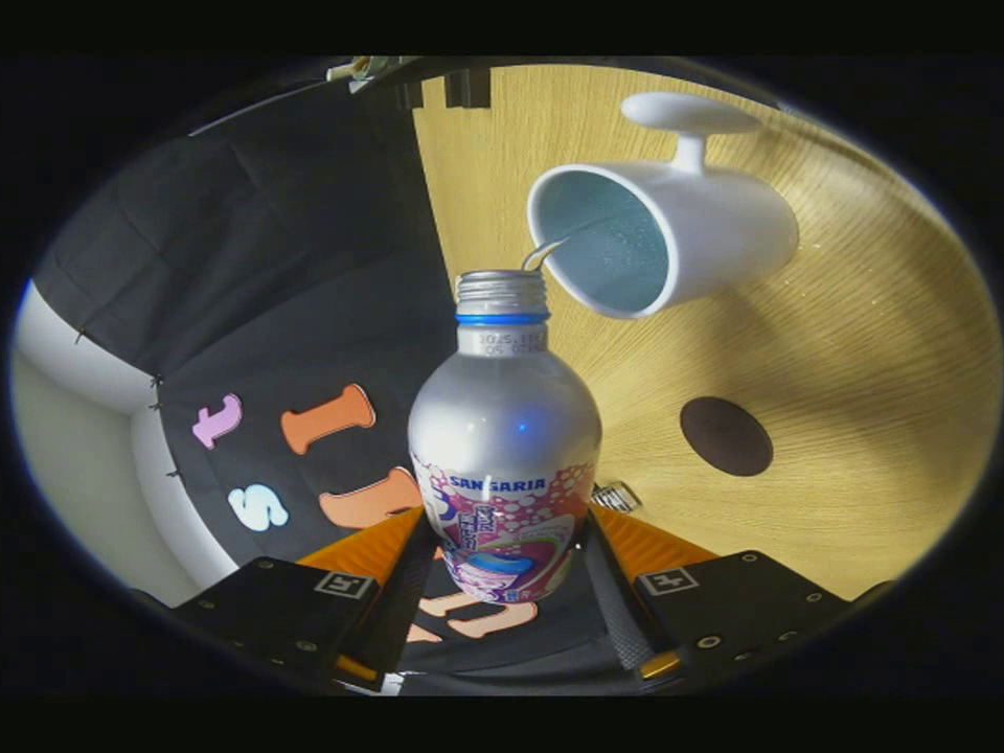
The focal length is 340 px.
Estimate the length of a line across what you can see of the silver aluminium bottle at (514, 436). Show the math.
Actual span ≈ 5.8 cm
Endpoints: (409, 436), (600, 436)
Span in pixels = 600 − 409 = 191 px
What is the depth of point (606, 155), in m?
0.142
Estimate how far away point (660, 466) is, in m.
0.329
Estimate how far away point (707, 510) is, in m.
0.276
